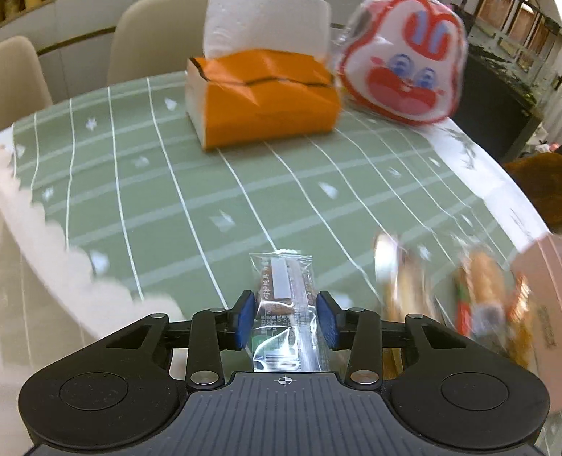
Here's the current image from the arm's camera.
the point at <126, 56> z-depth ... 53.1 cm
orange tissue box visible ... yes
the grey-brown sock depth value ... no grey-brown sock in this image
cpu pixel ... no cpu visible
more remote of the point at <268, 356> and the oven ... not in view
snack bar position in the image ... <284, 287>
